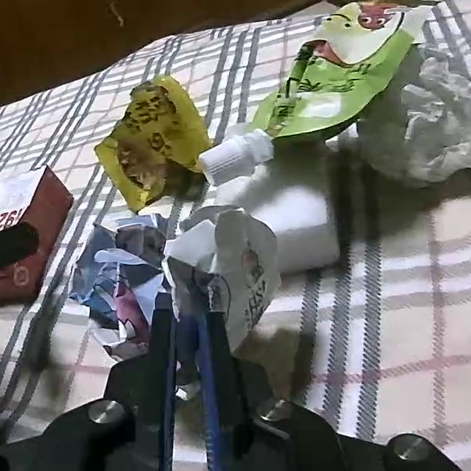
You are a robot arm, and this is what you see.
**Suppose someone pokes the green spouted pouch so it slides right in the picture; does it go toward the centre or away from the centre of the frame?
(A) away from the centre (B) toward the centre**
(A)

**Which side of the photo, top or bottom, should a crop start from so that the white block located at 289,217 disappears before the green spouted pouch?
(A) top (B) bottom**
(B)

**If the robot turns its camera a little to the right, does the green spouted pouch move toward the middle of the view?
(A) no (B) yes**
(B)

